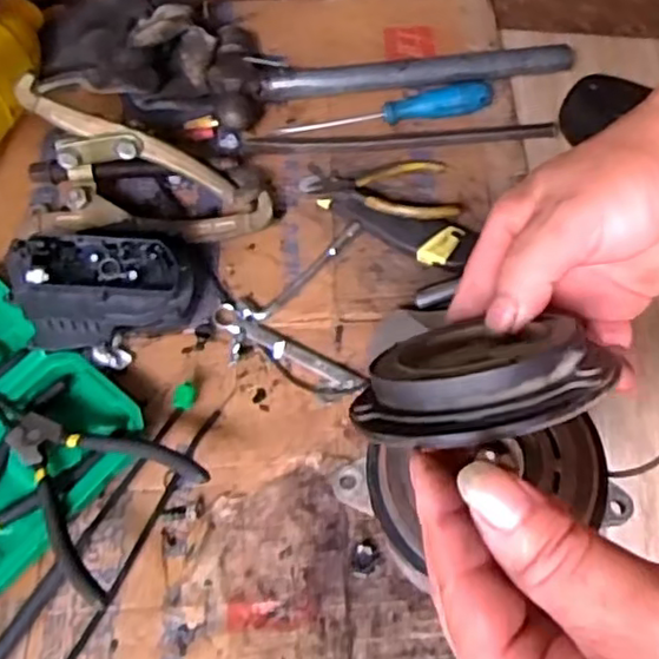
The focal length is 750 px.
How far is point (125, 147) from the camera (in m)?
0.548
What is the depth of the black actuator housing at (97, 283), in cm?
53.9
